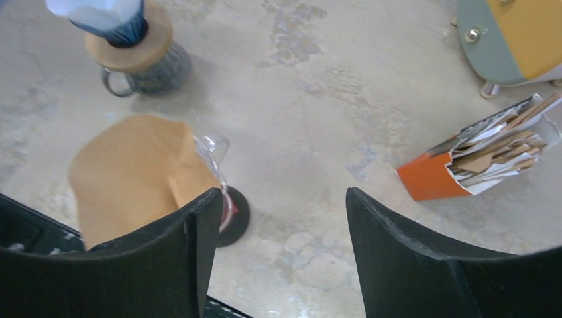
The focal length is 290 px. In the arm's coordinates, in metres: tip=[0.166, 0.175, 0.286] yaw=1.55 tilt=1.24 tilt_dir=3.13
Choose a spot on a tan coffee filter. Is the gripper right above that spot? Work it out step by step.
Tan coffee filter: pixel (139, 172)
Spot straight below the gripper: (291, 240)
Gap right in the image ≈ -0.128 m
Gap up in the image ≈ 0.040 m
Image right, in the arm's axes = (cos(yaw), sin(yaw)) = (cos(1.55), sin(1.55)) = (0.021, 1.000)
Image up, in the arm's axes = (-sin(yaw), cos(yaw)) = (-1.000, 0.021)
Move = gap right * image right + gap up * image up = -0.128 * (0.021, 1.000) + 0.040 * (-1.000, 0.021) = (-0.043, -0.127) m
New position = tip + move = (0.166, 0.175) + (-0.043, -0.127) = (0.123, 0.048) m
Length of the move = sqrt((-0.043)^2 + (-0.127)^2) = 0.134 m
Lined up (within 0.02 m)? 0.134 >= 0.02, so no
